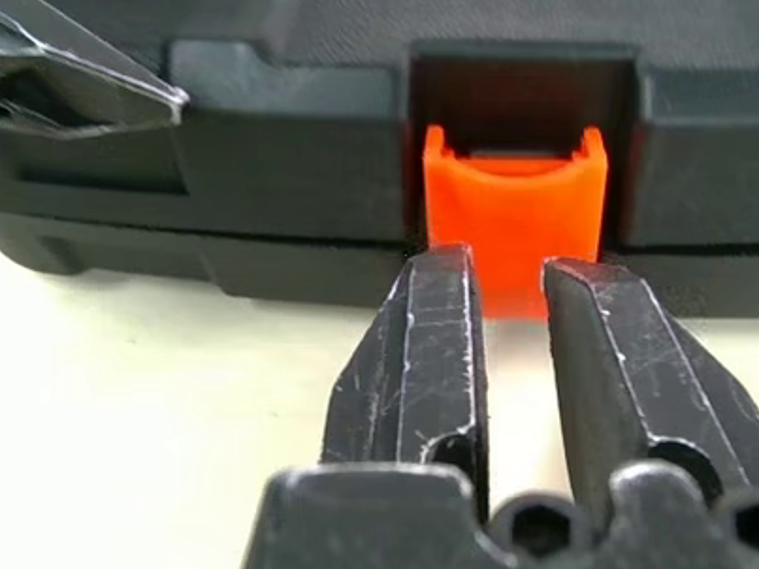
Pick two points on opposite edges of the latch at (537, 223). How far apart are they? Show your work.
Real size ≈ 2.8 cm
Opposite edges: (425, 222), (600, 224)
Size in pixels = sqrt((600 - 425)^2 + (224 - 222)^2) = 175 px
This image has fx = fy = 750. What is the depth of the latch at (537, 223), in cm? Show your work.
Distance from the camera = focal length * real size / size in pixels = 750 * 2.8 / 175 = 12.0 cm
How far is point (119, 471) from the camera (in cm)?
13.6
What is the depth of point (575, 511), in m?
0.059
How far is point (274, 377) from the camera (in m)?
0.149
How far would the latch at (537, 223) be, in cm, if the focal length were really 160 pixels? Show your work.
Distance from the camera = focal length * real size / size in pixels = 160 * 2.8 / 175 = 2.6 cm
